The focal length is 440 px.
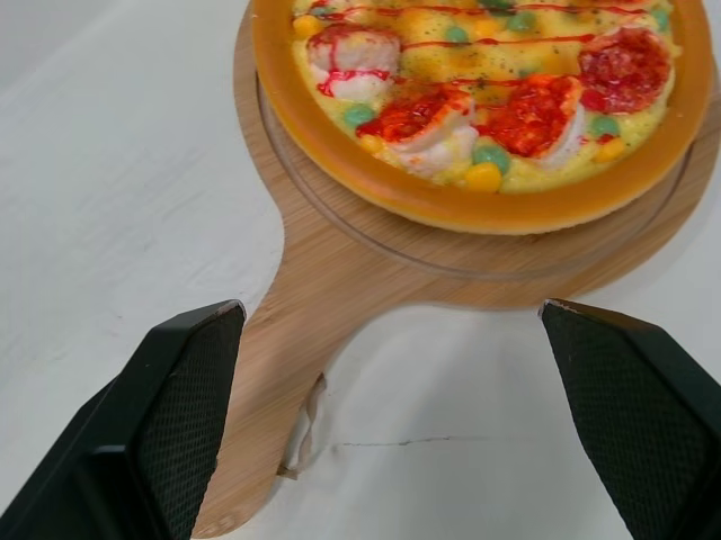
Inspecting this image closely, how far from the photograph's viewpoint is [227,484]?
137 mm

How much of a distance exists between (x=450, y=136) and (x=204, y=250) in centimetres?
9.6

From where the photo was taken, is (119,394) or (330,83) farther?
(330,83)

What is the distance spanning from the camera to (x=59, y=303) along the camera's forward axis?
0.159 m

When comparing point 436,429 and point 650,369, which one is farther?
point 436,429

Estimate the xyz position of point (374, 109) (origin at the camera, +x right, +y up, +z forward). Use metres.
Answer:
(0.004, 0.053, 0.145)

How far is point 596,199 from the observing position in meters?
0.138

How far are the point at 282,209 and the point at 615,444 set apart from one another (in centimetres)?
12.2

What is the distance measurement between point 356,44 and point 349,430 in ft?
0.404

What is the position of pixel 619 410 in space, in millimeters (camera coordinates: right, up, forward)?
(44, -24, 75)

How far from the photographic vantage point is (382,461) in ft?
0.469

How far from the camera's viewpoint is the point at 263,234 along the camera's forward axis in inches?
6.51

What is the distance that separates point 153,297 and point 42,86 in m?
0.108

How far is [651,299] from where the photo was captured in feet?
0.520

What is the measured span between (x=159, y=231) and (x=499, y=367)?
13.4 cm

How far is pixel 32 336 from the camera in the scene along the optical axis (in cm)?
15.6

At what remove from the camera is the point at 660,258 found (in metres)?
0.162

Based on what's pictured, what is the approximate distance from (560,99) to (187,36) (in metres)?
0.154

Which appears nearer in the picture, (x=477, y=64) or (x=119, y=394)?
(x=119, y=394)

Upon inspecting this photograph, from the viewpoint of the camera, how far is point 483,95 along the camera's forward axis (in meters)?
0.148

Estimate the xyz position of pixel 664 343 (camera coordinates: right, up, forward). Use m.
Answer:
(0.050, -0.012, 0.073)
